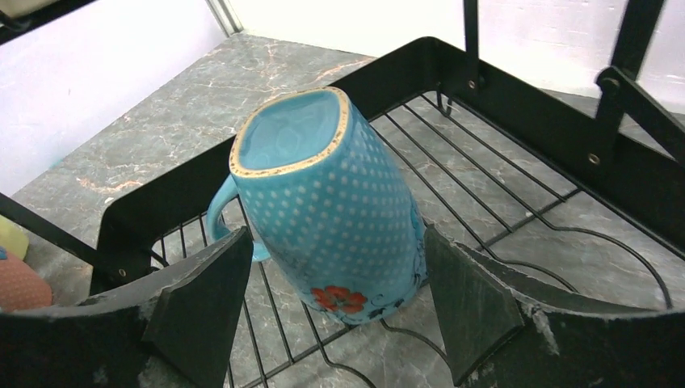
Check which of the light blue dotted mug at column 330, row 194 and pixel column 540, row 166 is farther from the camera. That would be pixel column 540, row 166.
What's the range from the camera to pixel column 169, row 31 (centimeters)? Maybe 59.7 cm.
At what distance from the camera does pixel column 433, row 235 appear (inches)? 5.3 in, roughly.
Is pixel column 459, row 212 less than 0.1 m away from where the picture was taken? No.
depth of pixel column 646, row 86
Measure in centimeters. Close to 26.5 cm.
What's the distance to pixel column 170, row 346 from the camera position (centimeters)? I'd say 7.8 cm.
